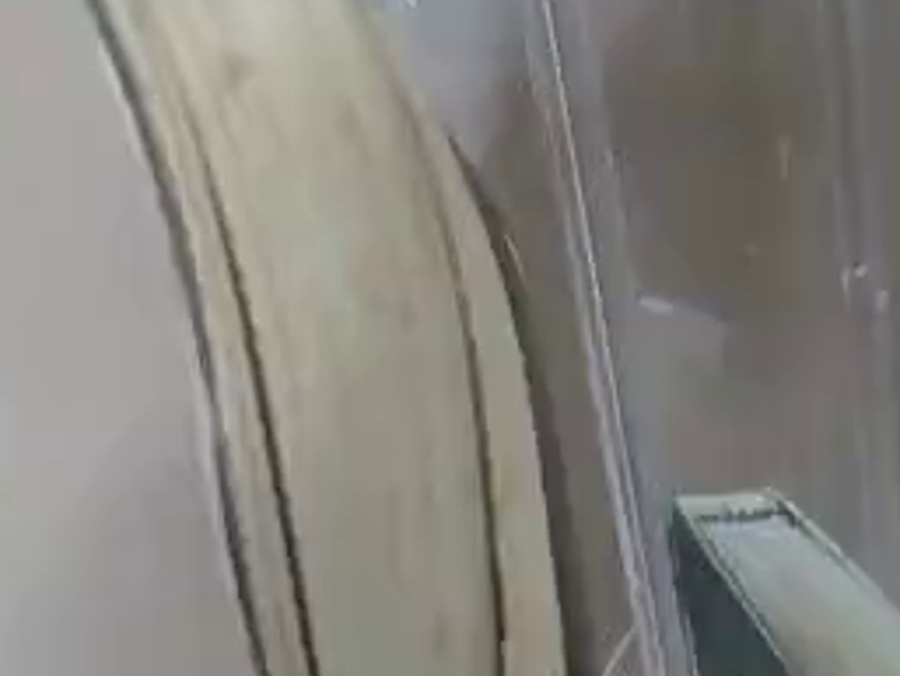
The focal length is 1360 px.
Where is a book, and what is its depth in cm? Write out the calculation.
Pixel: (341, 278)
Edges: (220, 531), (537, 453)
Size in the image = sqrt((537 - 220)**2 + (531 - 453)**2) = 326 px
True size ~ 2.3 cm
Distance = focal length * true size / size in the image = 1360 * 2.3 / 326 = 9.6 cm
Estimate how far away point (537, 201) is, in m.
0.313
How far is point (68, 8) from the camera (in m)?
0.295
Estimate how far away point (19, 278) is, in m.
0.323
